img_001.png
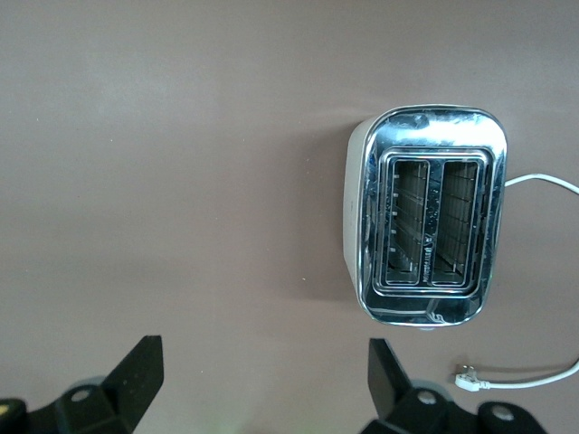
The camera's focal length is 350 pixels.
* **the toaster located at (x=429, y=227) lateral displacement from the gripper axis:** 162 millimeters to the right
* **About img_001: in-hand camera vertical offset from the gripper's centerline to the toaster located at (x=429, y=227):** 25 millimeters up
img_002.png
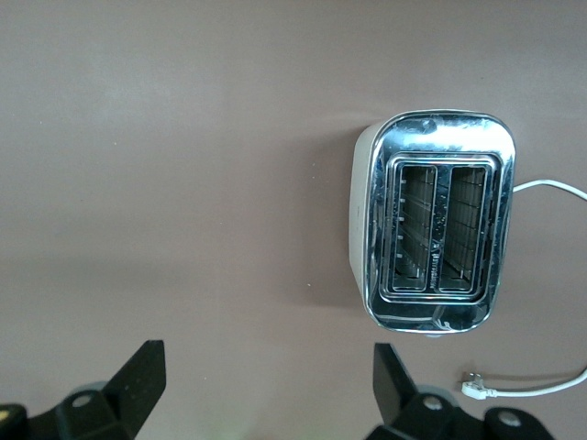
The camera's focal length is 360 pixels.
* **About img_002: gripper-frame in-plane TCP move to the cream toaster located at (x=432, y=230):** 160 millimeters to the right / 25 millimeters up
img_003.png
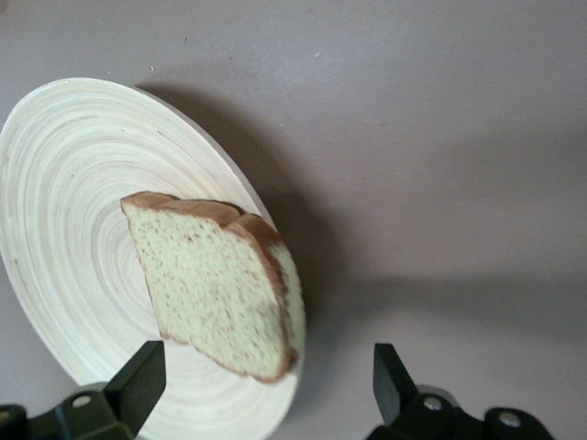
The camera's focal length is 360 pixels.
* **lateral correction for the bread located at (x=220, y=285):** 31 millimeters to the left
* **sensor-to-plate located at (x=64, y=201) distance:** 298 millimeters
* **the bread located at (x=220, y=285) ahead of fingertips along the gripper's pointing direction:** 39 millimeters
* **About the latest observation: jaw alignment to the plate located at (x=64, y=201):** 184 millimeters to the left / 61 millimeters up
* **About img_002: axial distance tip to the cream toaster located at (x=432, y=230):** 219 millimeters
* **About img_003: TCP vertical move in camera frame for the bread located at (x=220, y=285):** up
